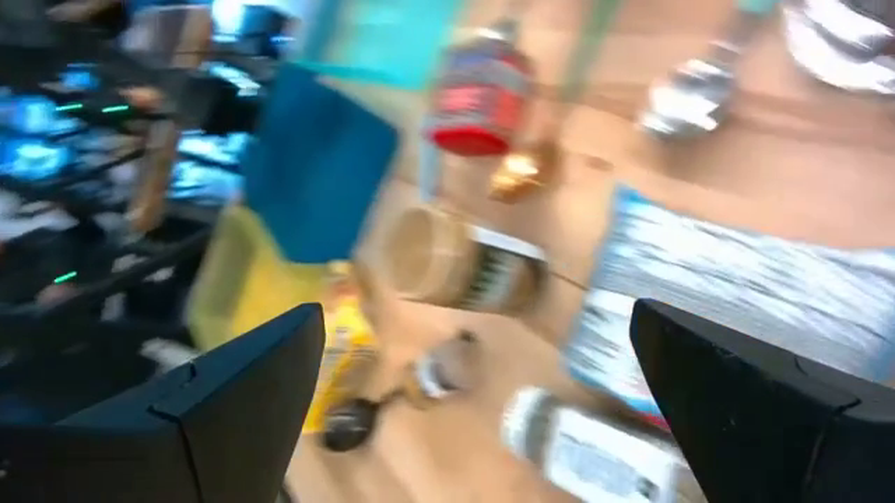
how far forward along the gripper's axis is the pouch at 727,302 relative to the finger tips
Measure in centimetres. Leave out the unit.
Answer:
8.6
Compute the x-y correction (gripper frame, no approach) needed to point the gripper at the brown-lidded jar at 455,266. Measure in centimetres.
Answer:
left: 0.6, down: 4.2
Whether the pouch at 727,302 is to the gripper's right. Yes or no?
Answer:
yes
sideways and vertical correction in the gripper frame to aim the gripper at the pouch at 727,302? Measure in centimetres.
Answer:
right: 11.6, down: 3.8
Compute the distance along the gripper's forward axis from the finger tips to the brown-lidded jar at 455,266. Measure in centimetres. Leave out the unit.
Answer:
13.7
